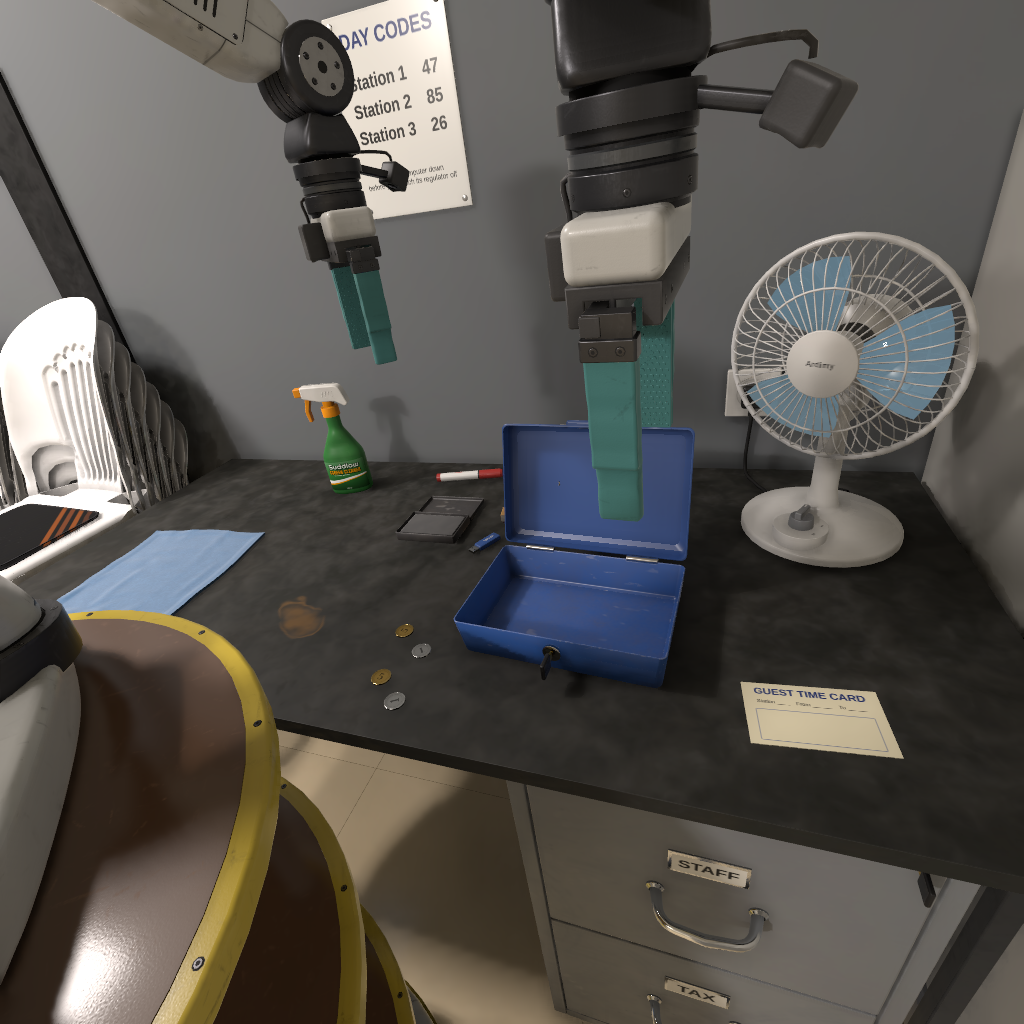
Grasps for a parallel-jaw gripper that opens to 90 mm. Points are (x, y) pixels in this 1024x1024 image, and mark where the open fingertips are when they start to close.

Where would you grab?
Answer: [[465, 556], [503, 535]]

